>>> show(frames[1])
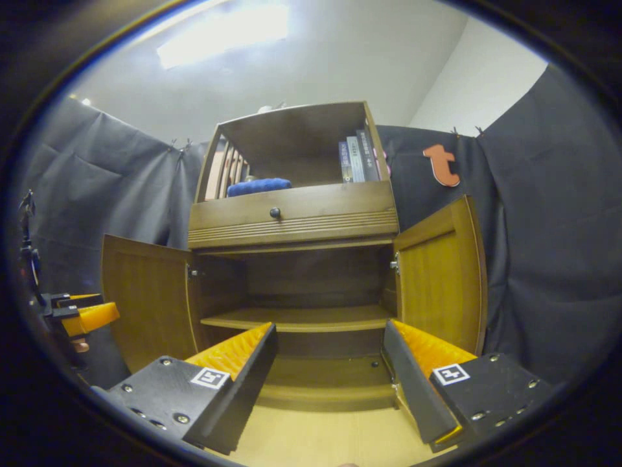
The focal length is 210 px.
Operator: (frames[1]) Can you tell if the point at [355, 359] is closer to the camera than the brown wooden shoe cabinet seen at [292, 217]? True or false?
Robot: false
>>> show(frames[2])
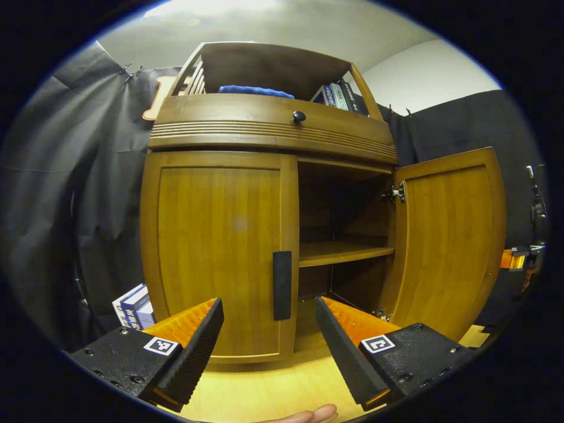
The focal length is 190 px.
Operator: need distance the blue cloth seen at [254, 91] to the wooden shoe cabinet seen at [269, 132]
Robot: roughly 6.0 inches
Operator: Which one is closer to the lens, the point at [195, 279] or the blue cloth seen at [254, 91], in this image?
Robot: the point at [195, 279]
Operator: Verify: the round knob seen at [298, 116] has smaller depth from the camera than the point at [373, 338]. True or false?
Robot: false
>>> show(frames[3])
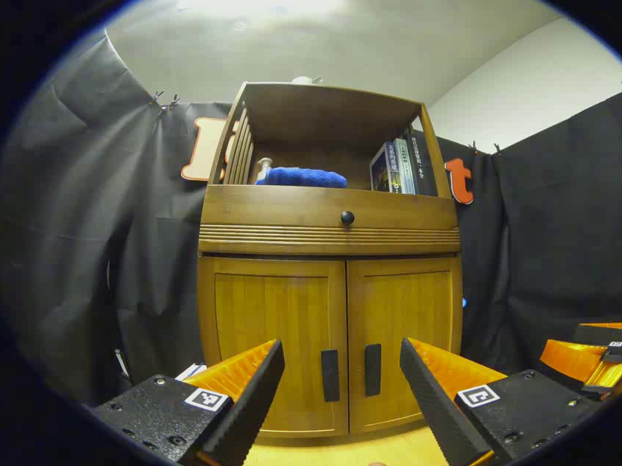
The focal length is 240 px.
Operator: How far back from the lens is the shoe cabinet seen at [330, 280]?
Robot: roughly 16.2 inches
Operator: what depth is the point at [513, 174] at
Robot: roughly 35.4 inches
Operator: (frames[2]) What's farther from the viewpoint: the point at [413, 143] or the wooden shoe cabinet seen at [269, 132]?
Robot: the point at [413, 143]
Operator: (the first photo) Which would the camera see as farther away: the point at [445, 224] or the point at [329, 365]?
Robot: the point at [329, 365]
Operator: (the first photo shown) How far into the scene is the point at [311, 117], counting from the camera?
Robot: roughly 27.7 inches
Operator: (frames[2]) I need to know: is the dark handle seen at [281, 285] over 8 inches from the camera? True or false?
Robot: true
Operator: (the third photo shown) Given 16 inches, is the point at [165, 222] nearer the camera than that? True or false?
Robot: false
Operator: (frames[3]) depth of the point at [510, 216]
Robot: roughly 35.9 inches
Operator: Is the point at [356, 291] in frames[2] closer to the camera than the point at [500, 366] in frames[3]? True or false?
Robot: true
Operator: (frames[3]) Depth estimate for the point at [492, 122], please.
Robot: roughly 42.9 inches
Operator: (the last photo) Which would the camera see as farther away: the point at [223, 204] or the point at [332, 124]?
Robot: the point at [332, 124]
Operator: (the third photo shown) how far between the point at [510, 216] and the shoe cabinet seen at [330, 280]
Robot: roughly 45.0 inches
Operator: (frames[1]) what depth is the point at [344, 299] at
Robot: roughly 31.3 inches
